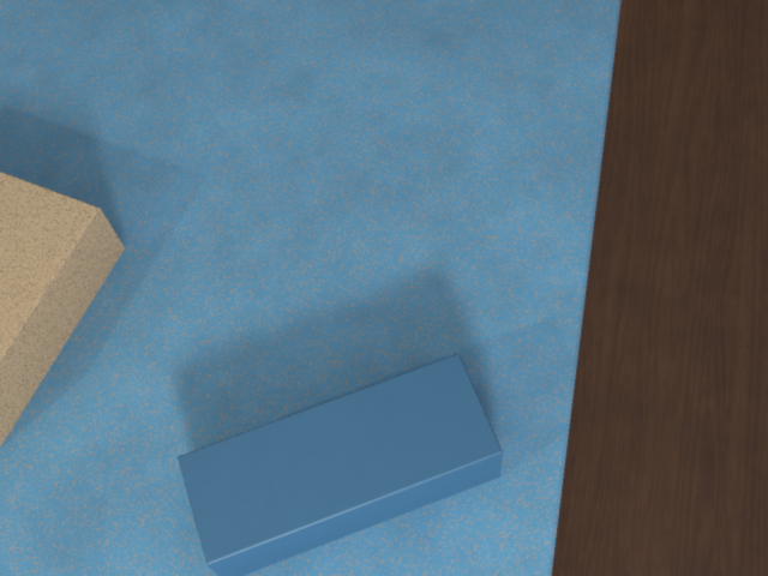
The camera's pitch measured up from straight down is 28°.
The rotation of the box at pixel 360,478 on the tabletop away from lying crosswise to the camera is 20°.
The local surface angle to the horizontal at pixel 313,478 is 0°.
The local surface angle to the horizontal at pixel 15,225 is 0°.
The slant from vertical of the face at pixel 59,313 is 0°.
